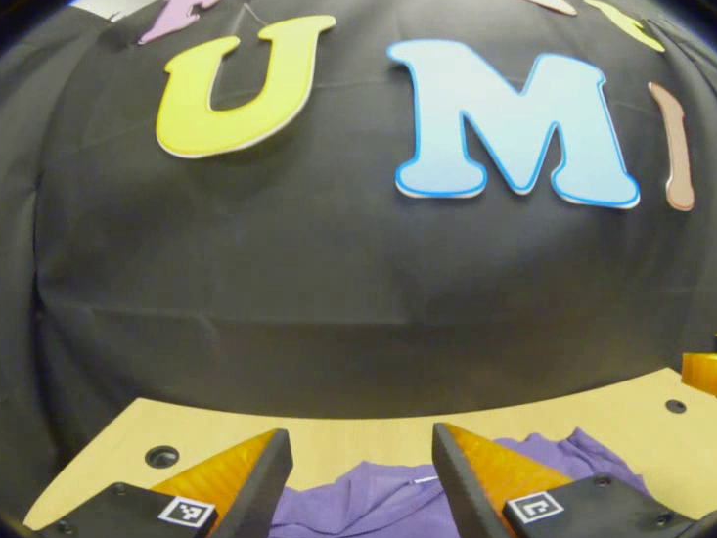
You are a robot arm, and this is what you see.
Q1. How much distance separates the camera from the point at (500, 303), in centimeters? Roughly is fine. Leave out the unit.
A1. 41

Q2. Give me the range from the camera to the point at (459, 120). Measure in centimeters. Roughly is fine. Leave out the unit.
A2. 38

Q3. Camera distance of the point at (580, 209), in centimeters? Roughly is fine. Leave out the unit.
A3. 38

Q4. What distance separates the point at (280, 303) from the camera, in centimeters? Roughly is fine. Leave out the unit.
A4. 43

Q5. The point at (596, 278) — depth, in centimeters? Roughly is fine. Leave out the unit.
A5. 39

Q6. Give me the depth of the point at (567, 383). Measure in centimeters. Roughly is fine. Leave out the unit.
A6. 43

